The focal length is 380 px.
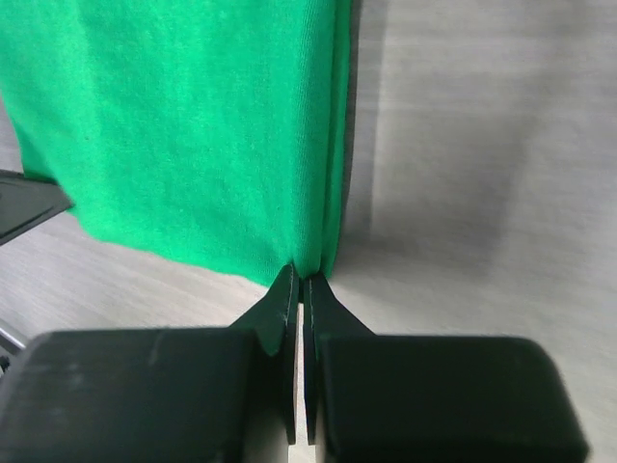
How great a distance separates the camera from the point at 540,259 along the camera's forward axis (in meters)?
0.111

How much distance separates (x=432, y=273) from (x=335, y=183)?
46 millimetres

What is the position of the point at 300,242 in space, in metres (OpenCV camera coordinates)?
(-0.003, 0.004, 0.136)

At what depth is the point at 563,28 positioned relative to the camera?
0.089 m

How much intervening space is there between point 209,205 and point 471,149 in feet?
0.354

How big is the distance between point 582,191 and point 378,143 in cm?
5.9

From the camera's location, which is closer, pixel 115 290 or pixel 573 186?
pixel 573 186

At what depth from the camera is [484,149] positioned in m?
0.108

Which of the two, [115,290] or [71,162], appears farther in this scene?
[115,290]

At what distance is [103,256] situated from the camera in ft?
0.826

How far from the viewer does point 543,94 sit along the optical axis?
0.096 metres

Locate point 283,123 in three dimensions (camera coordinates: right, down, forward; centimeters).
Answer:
(-0.9, -3.6, 12.8)

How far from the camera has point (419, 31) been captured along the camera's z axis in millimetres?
105

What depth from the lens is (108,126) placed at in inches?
7.17

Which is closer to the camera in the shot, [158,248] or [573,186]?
[573,186]

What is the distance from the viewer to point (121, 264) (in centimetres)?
24.3

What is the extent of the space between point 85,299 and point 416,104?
11.47 inches

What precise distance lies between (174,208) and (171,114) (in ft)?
0.144

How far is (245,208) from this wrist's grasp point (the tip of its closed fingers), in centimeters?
3.7

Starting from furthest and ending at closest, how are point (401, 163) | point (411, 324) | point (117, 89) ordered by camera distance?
point (117, 89)
point (411, 324)
point (401, 163)

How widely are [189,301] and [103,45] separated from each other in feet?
0.442

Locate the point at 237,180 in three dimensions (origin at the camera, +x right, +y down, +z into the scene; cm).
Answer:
(-2.9, -2.0, 15.3)

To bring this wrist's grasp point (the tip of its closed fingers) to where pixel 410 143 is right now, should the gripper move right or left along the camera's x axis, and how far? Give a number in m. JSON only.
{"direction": "right", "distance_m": 0.034}

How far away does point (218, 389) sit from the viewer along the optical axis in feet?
0.106

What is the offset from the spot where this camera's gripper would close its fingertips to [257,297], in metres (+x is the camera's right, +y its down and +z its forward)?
(-0.022, 0.014, 0.034)

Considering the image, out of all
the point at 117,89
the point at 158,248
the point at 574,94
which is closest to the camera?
the point at 574,94

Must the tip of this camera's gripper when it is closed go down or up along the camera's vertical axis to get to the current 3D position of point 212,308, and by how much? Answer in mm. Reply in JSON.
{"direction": "down", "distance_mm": 24}
